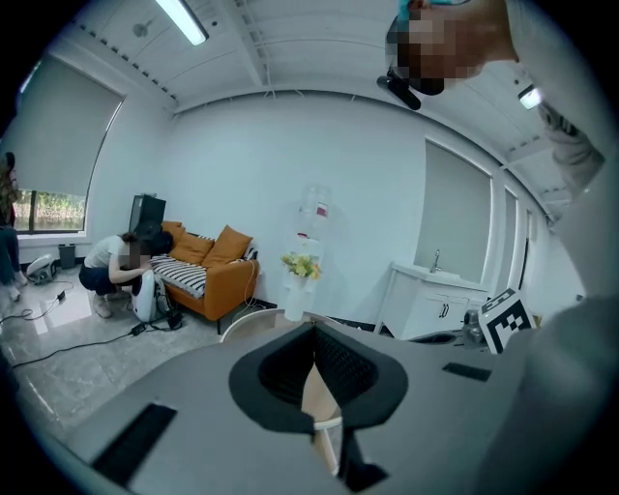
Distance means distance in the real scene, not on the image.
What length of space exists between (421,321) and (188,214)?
9.040 ft

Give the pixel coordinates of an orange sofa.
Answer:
(208, 267)

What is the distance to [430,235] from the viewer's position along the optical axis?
132.2cm

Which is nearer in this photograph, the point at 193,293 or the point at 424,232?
the point at 193,293

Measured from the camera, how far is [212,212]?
1.508 m

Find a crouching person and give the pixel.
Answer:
[120,267]

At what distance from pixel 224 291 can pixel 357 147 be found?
182.7 centimetres

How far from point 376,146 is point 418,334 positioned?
1.842m

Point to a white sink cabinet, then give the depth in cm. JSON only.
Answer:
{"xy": [434, 300], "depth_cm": 90.9}

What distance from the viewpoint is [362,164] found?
1.335 metres

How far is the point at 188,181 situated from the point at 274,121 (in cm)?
137.5

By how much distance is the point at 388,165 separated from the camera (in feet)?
4.294

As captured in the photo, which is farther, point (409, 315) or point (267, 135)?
point (267, 135)

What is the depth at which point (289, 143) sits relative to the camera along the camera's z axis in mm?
1387

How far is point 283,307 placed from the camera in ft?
3.824

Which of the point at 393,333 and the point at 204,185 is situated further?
the point at 204,185

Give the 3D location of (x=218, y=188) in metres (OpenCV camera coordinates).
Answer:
(-1.110, -0.717, 1.486)

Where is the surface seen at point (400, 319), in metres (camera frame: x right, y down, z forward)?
(0.747, 0.600, 1.047)

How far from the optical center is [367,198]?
4.449 ft

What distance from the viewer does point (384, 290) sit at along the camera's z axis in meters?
1.396
